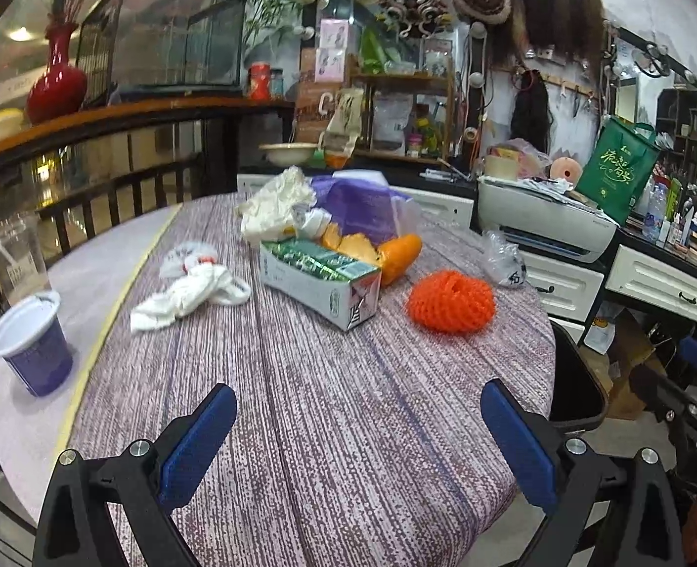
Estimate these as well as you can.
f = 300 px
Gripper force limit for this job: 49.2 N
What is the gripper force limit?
The gripper force limit is 49.2 N.
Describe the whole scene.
A table with a streaky cloth stands in a cluttered room, with a green and white box, crumpled white items, a purple bag and an orange-red textured item on it. Behind it are shelves, white drawers, a printer-like machine and a green bag. Two dark gripper fingers with blue pads show at the bottom.
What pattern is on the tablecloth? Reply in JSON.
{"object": "tablecloth", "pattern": "streaky stripes"}
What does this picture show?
A robot's gripper fingers reach over a cloth-covered table holding a box, crumpled white items, a bright orange-red mesh-like item and other clutter.
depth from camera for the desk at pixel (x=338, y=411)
It's about 7.1 inches away.
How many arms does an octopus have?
An octopus has eight arms.
